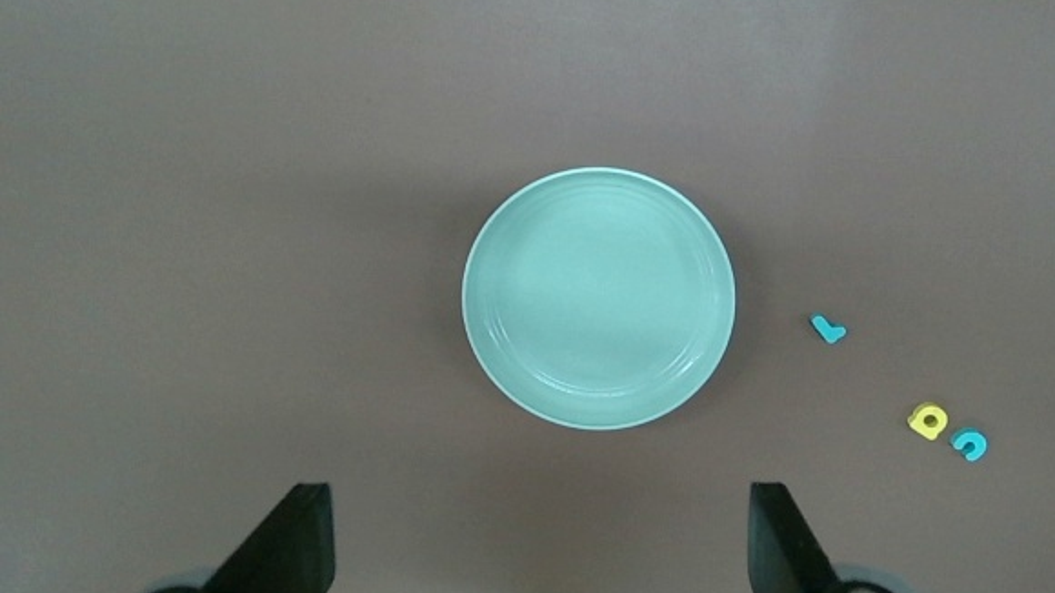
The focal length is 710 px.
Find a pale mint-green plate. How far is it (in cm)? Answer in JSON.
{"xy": [601, 286], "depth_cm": 53.1}
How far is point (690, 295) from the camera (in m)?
0.530
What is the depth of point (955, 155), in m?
0.509
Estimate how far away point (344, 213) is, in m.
0.532
